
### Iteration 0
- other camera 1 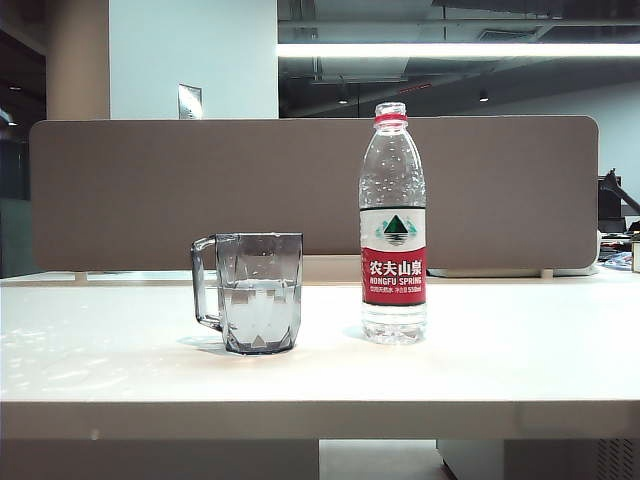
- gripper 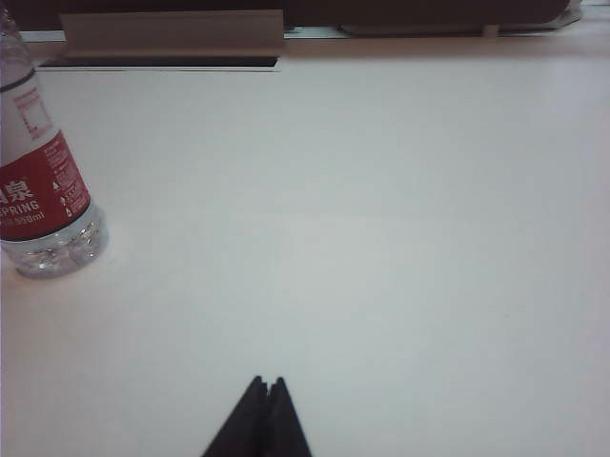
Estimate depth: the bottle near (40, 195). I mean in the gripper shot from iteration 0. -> 0.264 m

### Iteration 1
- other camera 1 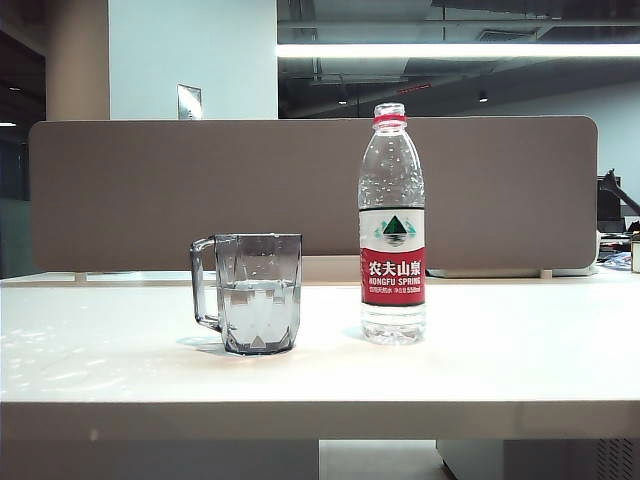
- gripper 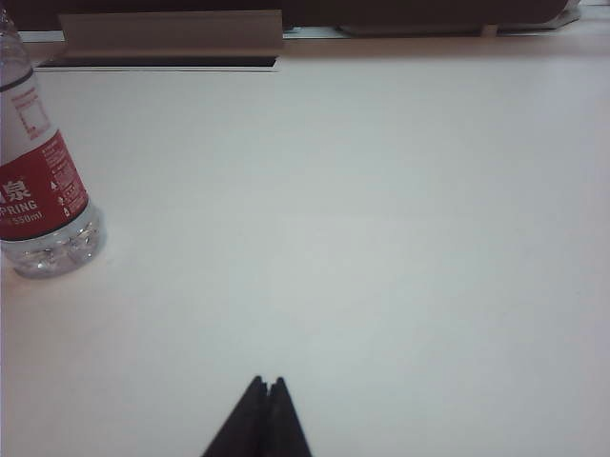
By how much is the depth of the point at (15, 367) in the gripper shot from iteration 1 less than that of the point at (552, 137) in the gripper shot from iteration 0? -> 0.176 m
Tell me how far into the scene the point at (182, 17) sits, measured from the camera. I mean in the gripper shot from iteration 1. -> 0.678 m
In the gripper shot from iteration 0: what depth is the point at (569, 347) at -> 0.232 m
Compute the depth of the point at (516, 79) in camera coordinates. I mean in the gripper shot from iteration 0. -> 0.535 m
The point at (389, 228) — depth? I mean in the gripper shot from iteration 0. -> 0.321 m
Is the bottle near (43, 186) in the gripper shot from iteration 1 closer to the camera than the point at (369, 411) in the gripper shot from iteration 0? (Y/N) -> N
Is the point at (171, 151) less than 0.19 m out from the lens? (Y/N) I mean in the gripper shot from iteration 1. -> N
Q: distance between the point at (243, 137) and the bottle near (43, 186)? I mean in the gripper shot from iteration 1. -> 0.218 m
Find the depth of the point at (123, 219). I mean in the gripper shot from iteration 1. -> 0.345 m
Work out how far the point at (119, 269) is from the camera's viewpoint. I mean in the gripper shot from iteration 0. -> 0.299 m
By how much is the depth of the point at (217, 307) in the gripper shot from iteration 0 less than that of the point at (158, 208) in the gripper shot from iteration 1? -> 0.087 m
